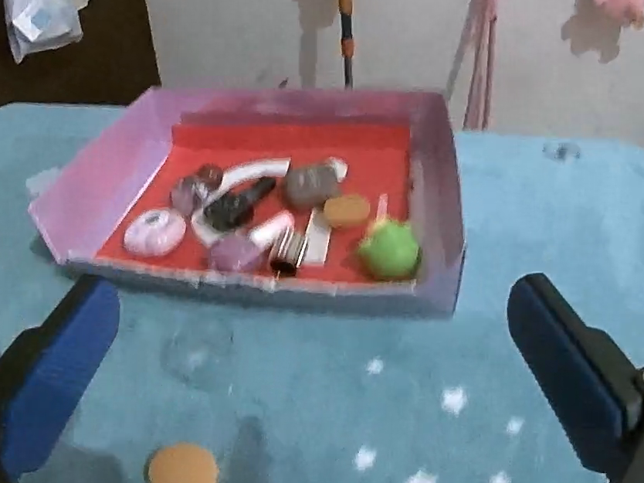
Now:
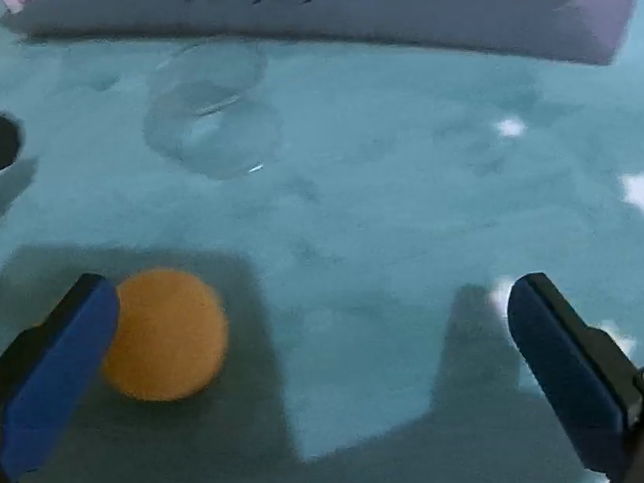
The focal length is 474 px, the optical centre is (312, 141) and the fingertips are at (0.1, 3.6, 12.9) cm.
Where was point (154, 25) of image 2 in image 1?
[157, 286]
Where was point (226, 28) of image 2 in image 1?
[205, 295]
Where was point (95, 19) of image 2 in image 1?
[116, 275]
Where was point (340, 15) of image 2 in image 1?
[276, 299]
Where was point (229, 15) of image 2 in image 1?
[208, 292]
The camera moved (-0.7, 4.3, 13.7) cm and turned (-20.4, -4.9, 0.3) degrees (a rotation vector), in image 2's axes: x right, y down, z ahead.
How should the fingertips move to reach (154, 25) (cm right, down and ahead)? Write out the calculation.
Match in image 1: (157, 286)
Lens distortion: too large to triangulate
Depth ≈ 21.3 cm
Right of the camera ≈ -7.6 cm
Down from the camera ≈ -5.6 cm
From the fingertips = (right, down, depth) - fingertips = (-7.6, -5.6, 21.3) - (0.1, 3.6, 12.9) = (-7.7, -9.2, 8.4) cm
Between the fingers? no
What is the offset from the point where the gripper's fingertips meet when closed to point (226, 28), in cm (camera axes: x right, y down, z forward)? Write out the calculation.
Match in image 1: (205, 295)
Lens distortion: too large to triangulate
Depth ≈ 20.7 cm
Right of the camera ≈ -3.8 cm
Down from the camera ≈ -5.1 cm
From the fingertips = (right, down, depth) - fingertips = (-3.8, -5.1, 20.7) - (0.1, 3.6, 12.9) = (-3.9, -8.7, 7.8) cm
Between the fingers? no
